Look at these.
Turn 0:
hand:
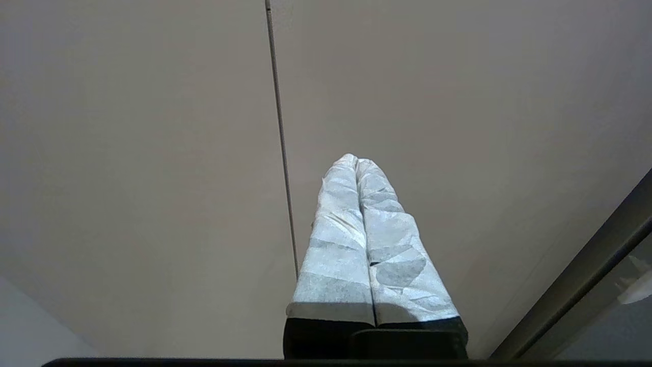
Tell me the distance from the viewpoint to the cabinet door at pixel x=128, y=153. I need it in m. Somewhere near 0.421 m.
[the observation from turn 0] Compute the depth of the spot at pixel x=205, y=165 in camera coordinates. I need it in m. Close to 0.450 m.
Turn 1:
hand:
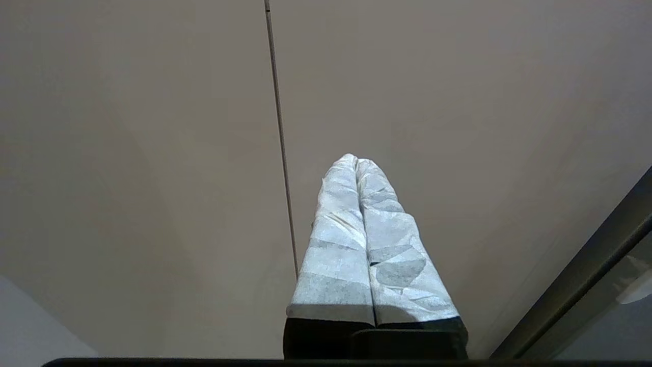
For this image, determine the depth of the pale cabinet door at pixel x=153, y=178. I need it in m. Maybe 0.450 m.
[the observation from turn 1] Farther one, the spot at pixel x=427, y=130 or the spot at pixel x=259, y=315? My answer is the spot at pixel x=259, y=315.
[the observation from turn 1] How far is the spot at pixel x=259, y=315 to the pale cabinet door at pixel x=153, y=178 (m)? 0.389 m
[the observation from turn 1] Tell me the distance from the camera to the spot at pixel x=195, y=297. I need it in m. Around 0.628 m.
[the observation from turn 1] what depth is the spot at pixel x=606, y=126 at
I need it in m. Its depth is about 0.507 m.
